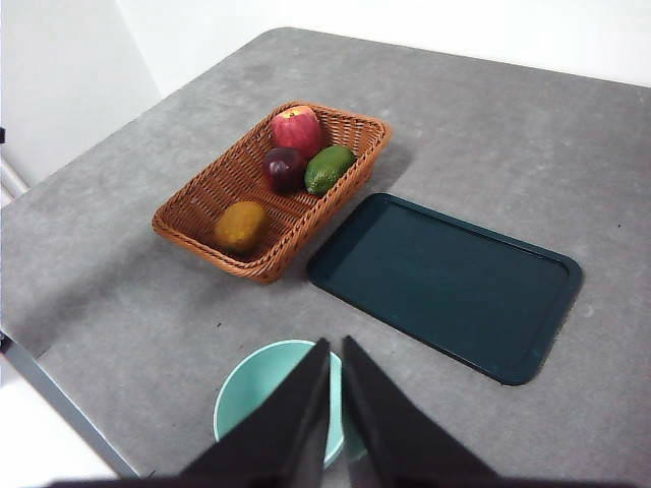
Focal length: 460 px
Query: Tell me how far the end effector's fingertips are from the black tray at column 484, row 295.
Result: 38.9 centimetres
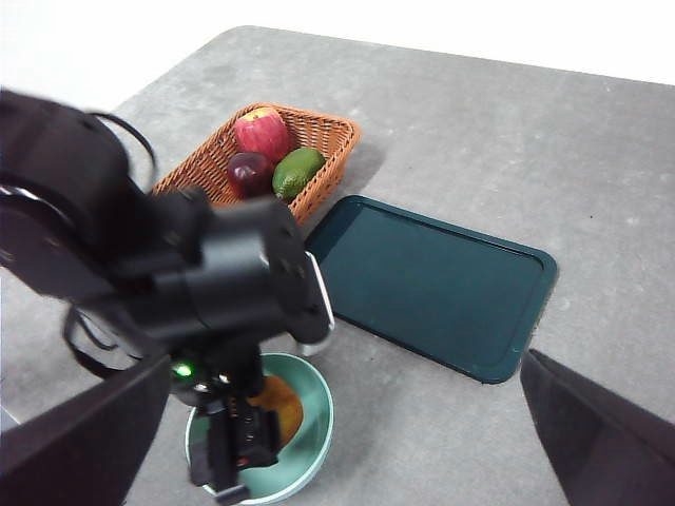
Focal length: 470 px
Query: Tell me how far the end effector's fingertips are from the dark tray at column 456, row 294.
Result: 38.2 centimetres
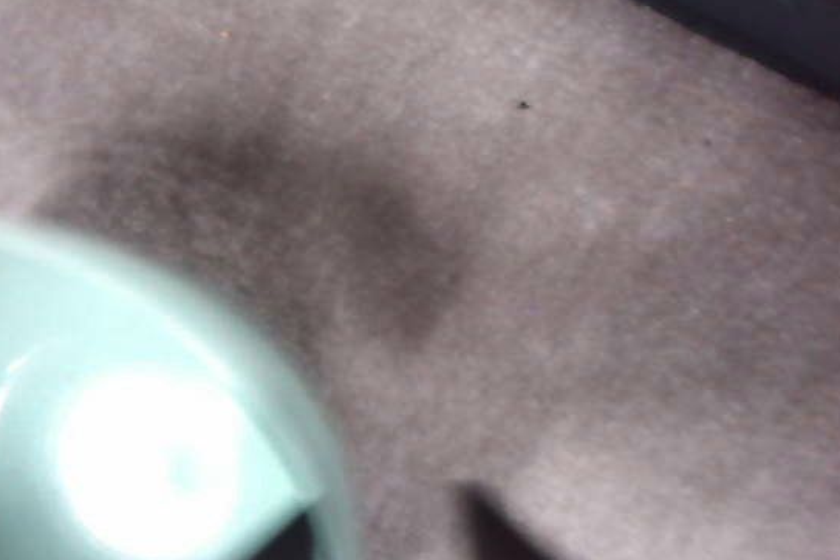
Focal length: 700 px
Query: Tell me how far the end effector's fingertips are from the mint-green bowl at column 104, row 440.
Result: 7.1 centimetres
